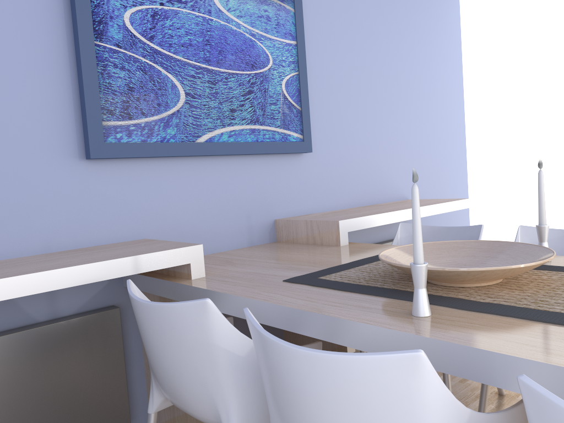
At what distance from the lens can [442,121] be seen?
3829 millimetres

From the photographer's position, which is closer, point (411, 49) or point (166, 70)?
point (166, 70)

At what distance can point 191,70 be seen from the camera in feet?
7.31

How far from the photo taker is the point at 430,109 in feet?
12.2

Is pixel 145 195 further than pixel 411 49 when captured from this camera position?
No

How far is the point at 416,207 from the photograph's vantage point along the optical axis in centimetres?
113

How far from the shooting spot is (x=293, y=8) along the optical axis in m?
2.66

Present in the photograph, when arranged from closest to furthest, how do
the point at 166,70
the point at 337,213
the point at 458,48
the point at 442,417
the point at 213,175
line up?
the point at 442,417 → the point at 166,70 → the point at 213,175 → the point at 337,213 → the point at 458,48

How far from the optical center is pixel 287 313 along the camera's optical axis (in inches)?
51.8

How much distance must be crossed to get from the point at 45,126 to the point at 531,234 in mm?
1995

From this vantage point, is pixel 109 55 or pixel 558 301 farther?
pixel 109 55

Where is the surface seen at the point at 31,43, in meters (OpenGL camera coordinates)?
(-0.94, 0.63, -1.84)

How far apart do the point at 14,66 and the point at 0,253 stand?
2.26ft

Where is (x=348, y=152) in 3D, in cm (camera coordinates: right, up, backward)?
(42, 37, -308)

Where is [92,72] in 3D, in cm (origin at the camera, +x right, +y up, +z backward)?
(-75, 55, -192)

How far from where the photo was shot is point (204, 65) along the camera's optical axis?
2275 millimetres

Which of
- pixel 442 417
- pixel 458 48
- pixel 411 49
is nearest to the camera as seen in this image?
pixel 442 417

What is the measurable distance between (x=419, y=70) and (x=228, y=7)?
178 cm

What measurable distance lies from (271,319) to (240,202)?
3.96 feet

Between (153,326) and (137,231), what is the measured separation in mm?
932

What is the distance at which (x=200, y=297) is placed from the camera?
5.36ft

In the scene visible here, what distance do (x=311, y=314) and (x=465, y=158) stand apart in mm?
3262

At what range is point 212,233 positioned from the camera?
7.85 feet
